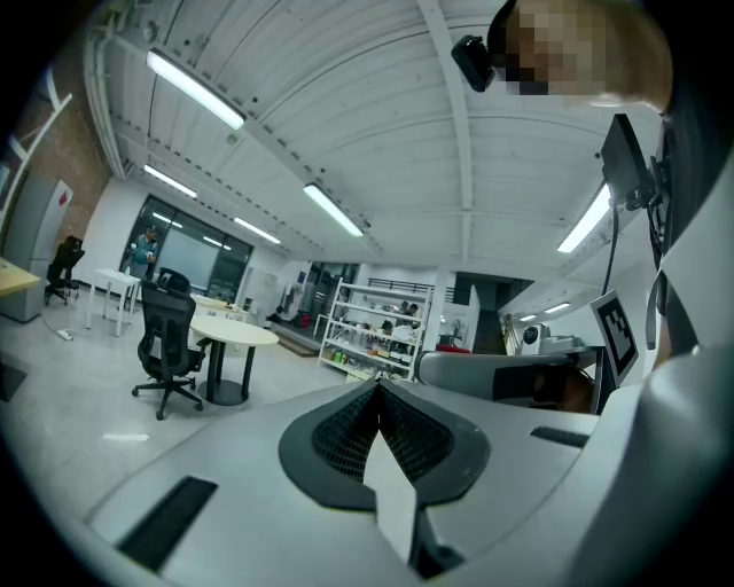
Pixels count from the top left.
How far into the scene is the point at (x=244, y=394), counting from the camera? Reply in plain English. The point at (x=244, y=394) lies at roughly 1515 millimetres from the camera.
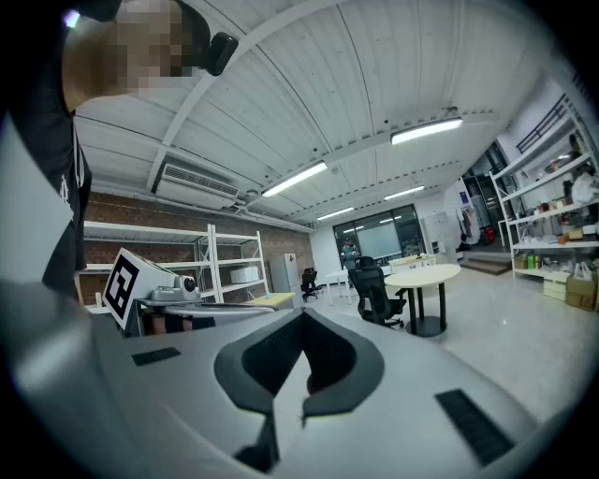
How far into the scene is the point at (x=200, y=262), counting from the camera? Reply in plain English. The point at (x=200, y=262) lies at roughly 1656 millimetres from the camera.
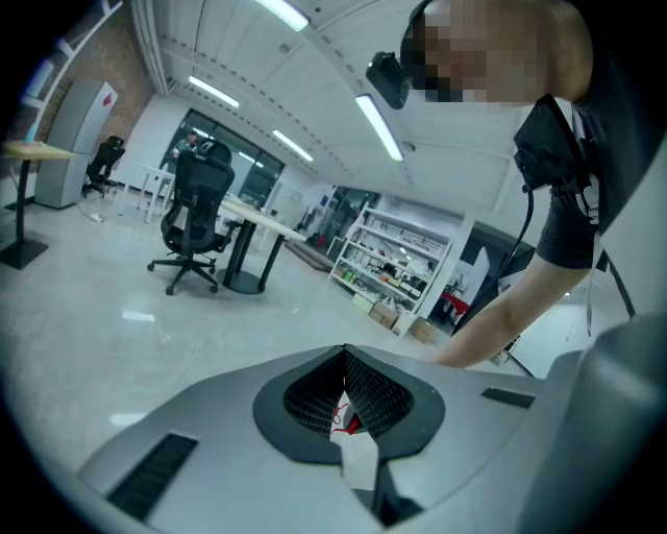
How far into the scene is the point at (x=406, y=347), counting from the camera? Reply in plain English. The point at (x=406, y=347) lies at roughly 2100 millimetres from the camera.
